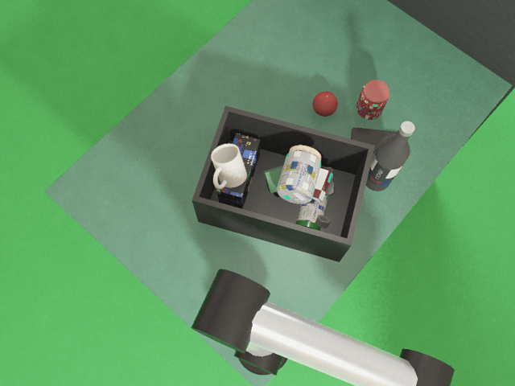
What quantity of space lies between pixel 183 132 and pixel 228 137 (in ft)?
0.466

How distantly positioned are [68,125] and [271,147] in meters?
1.242

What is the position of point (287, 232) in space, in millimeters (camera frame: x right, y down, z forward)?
(71, 92, 1257)

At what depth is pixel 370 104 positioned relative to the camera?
143.8 cm

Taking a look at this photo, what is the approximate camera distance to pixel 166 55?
246.0 cm

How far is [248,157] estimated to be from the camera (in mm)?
1362

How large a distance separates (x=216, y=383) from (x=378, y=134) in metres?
1.107

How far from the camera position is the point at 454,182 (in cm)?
227.1

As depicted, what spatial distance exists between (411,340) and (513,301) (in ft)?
1.452

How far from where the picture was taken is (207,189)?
52.21 inches

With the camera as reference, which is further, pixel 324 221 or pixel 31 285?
pixel 31 285

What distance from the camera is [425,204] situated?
7.329 feet

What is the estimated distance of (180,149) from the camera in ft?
4.830

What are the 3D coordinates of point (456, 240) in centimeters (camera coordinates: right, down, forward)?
(81.1, 19.5, 218.3)

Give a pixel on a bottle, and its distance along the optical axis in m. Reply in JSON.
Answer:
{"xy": [389, 158], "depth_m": 1.258}

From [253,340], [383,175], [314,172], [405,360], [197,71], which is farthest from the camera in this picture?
[197,71]

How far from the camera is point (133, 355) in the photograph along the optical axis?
2.005m

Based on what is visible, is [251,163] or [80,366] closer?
[251,163]
